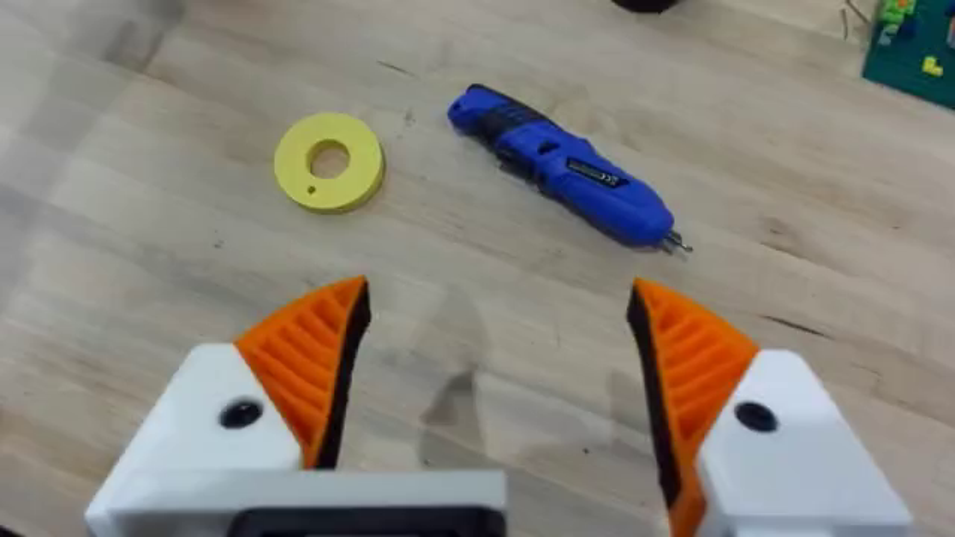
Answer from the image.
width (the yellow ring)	9.0 cm
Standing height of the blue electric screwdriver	4.5 cm
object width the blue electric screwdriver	4.9 cm
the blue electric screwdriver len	21.8 cm
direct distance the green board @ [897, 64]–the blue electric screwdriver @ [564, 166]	33.6 cm
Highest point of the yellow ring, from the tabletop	1.6 cm
